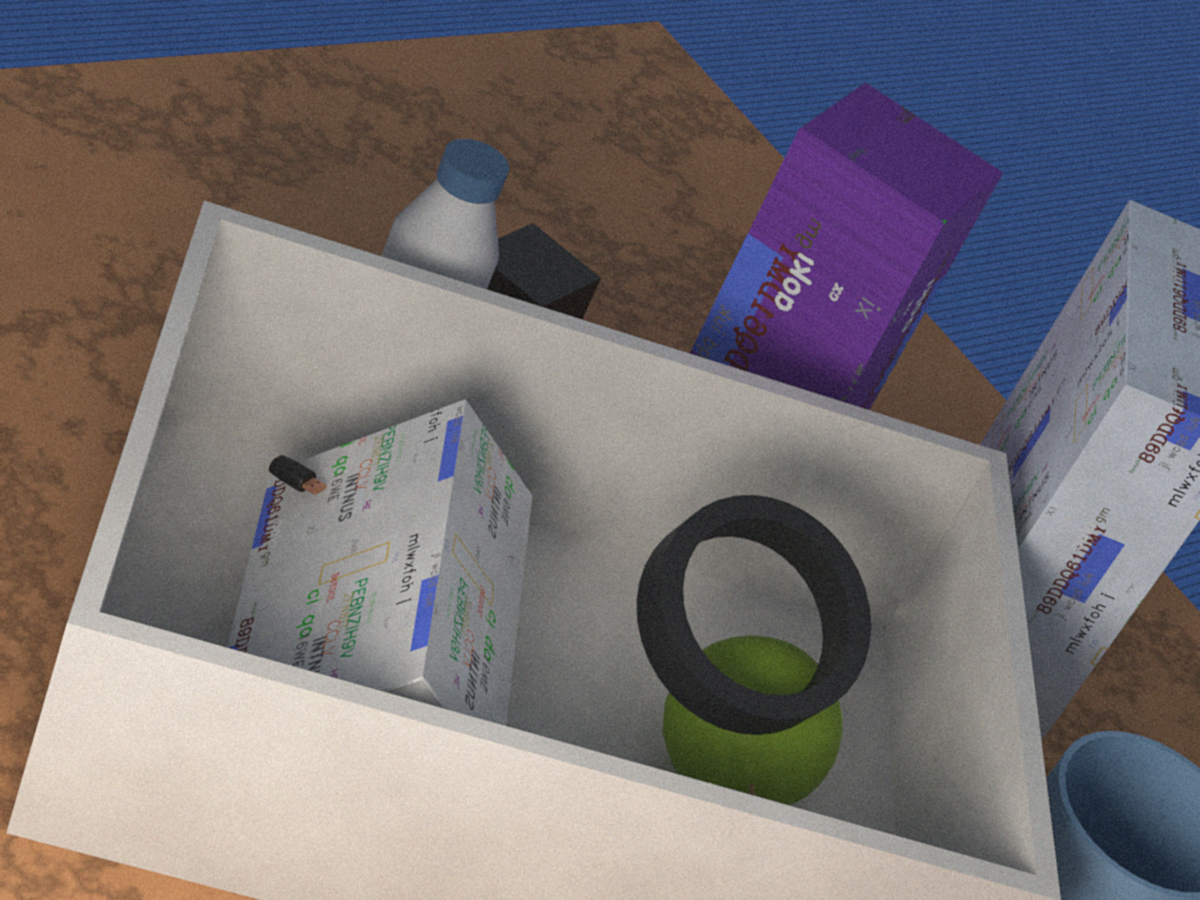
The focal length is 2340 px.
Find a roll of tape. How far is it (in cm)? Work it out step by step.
Position in the image: (821, 577)
Opposite edges: (695, 513), (811, 716)
Size in pixels = √((811 − 695)² + (716 − 513)²) = 234 px
Physical size ≈ 9.4 cm
Depth = focal length × physical size ÷ size in pixels = 2340 × 9.4 ÷ 234 = 94.0 cm
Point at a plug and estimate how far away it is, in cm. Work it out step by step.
Position in the image: (295, 475)
Opposite edges: (272, 461), (321, 490)
Size in pixels = √((321 − 272)² + (490 − 461)²) = 57 px
Physical size ≈ 2.5 cm
Depth = focal length × physical size ÷ size in pixels = 2340 × 2.5 ÷ 57 = 102.6 cm
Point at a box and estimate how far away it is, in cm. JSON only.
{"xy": [1105, 448], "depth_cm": 100.5}
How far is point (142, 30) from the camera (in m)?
2.91
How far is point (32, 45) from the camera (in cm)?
280.7
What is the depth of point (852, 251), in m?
1.08
